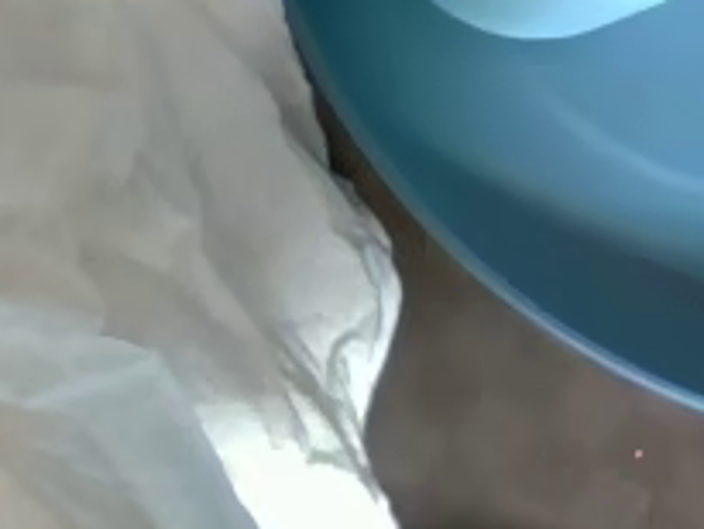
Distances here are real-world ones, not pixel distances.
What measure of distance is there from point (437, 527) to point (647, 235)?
0.07 m

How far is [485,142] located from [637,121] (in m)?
0.03

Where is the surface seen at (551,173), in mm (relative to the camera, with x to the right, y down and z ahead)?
(35, -16, 209)

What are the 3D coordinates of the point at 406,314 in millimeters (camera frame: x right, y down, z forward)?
(9, 9, 206)

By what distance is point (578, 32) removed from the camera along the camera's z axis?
209 millimetres

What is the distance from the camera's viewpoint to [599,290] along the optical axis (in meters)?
0.19

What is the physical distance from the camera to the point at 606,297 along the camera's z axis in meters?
0.19

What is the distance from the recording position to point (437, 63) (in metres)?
0.20

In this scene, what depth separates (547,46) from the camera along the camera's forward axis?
0.21 meters

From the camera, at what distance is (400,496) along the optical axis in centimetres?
20.4

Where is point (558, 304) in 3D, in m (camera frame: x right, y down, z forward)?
(0.030, 0.006, 0.169)

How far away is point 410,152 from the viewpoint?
0.18 metres

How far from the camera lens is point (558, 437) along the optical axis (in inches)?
8.24

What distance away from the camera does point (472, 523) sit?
20.6cm
